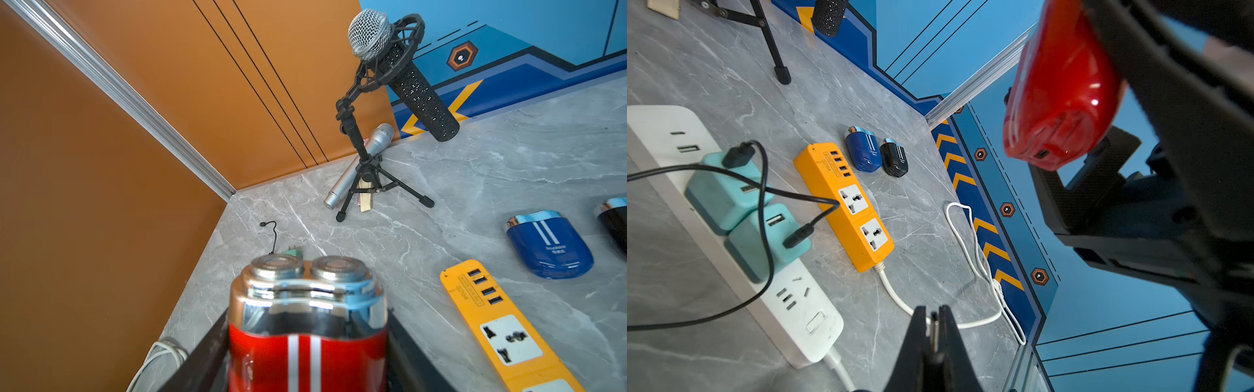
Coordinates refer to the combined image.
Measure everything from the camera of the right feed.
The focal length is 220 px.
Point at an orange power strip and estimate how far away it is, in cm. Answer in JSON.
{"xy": [846, 203], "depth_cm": 26.8}
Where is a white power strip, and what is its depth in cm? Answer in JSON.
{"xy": [797, 306], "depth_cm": 18.4}
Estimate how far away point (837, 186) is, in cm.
26.9
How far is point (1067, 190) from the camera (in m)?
0.123
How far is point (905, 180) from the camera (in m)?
0.470
